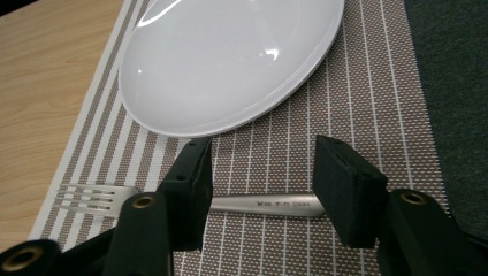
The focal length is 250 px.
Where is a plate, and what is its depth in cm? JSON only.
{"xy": [221, 56], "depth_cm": 21.4}
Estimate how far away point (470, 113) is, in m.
0.632
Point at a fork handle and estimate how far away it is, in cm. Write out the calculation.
Pixel: (279, 204)
Endpoints: (267, 194), (267, 214)
Span in pixels = 214 - 194 = 20 px
Physical span ~ 1.1 cm
Distance from the camera = focal length * physical span / span in pixels = 250 * 1.1 / 20 = 13.8 cm
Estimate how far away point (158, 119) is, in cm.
19.7
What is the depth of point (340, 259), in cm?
12.7
